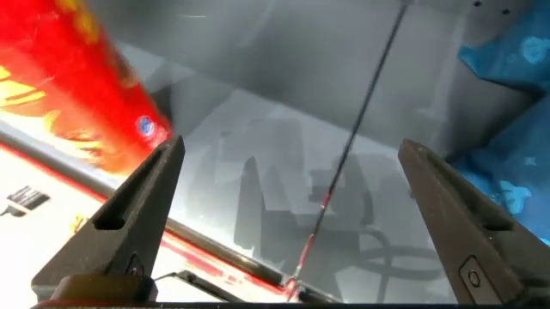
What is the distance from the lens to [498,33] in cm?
25.4

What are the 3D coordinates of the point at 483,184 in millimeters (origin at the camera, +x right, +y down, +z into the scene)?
(141, 20, 189)

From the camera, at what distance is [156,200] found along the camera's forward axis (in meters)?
0.090

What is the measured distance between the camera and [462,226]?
0.256 ft

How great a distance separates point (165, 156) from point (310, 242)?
13.8cm

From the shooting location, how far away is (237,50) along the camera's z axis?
10.79 inches

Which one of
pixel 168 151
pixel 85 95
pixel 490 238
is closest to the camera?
pixel 490 238

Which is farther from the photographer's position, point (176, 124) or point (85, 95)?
point (176, 124)

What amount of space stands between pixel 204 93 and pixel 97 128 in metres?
0.110

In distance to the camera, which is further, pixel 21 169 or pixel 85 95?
pixel 21 169

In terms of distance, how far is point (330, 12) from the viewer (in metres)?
0.286

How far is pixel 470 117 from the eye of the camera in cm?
23.5

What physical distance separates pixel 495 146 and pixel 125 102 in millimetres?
248

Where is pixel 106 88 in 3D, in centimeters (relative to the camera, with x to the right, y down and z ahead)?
(-9.2, -3.6, 15.2)

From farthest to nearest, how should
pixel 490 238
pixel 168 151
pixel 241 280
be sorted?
pixel 241 280 → pixel 168 151 → pixel 490 238

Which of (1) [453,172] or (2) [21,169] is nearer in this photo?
(1) [453,172]

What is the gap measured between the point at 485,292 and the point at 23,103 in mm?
182

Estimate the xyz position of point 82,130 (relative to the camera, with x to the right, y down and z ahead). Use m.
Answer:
(-0.107, -0.013, 0.155)

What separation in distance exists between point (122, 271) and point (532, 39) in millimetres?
283

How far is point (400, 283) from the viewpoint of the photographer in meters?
0.188

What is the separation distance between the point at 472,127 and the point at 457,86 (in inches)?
1.58

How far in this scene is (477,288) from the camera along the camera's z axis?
73 mm

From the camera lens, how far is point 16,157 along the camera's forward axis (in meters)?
0.249
